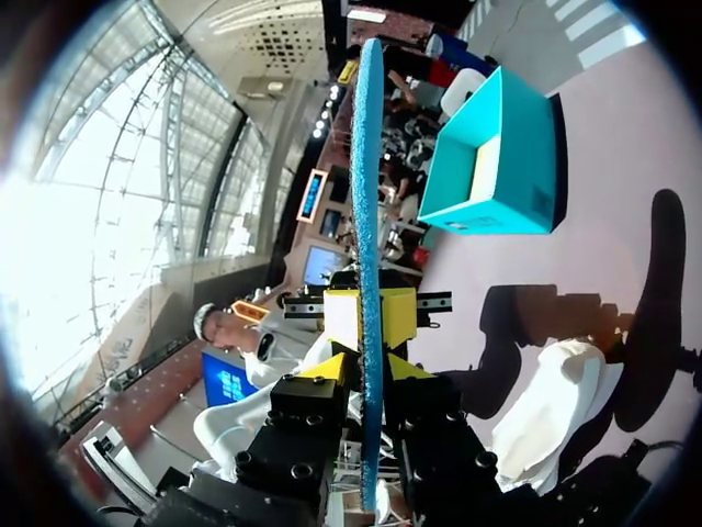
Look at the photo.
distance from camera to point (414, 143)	3937 millimeters
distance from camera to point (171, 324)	3577 millimeters
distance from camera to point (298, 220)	6967 millimeters
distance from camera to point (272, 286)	7053 millimeters
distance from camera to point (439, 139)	603 millimeters
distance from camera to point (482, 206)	322 millimeters
